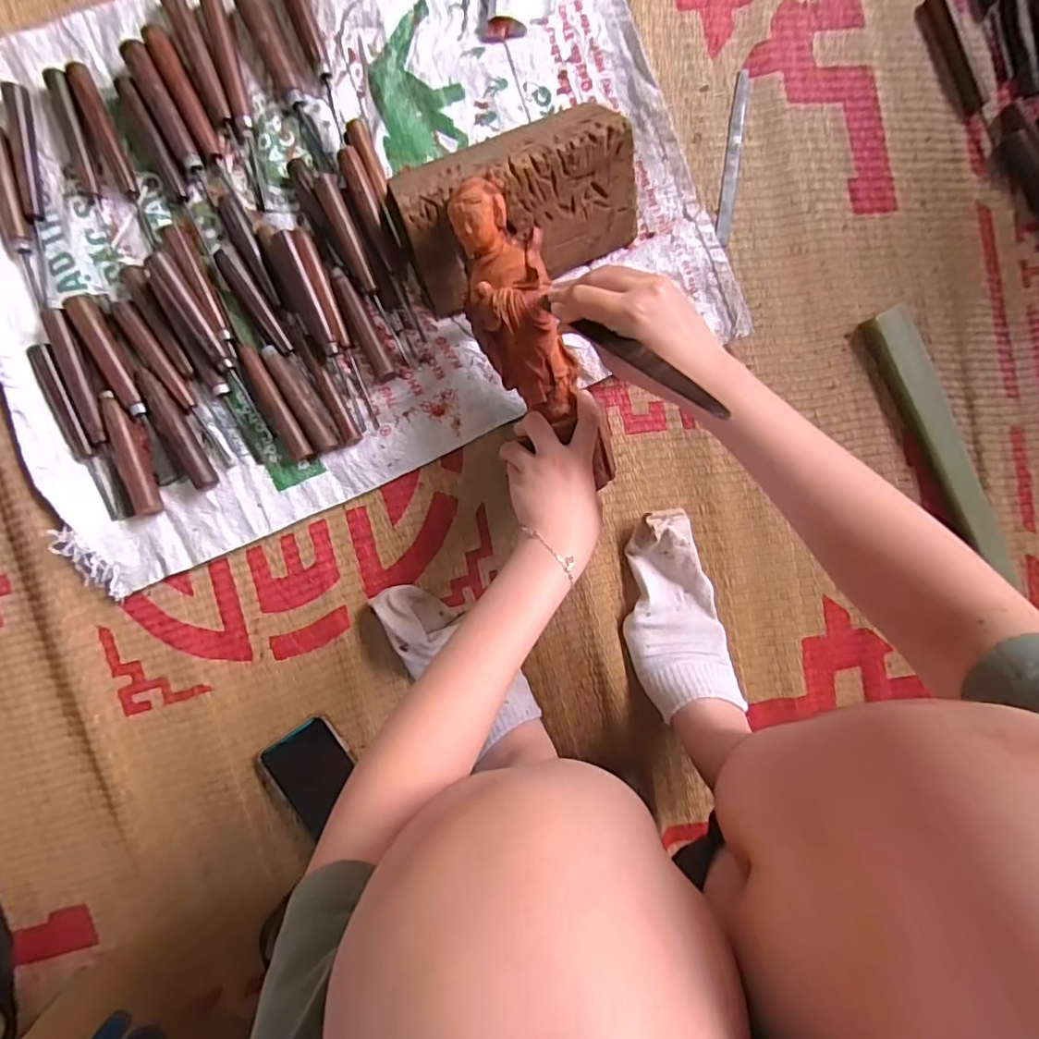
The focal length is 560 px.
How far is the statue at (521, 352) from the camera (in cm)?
46.2
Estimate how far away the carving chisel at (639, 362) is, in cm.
36.3
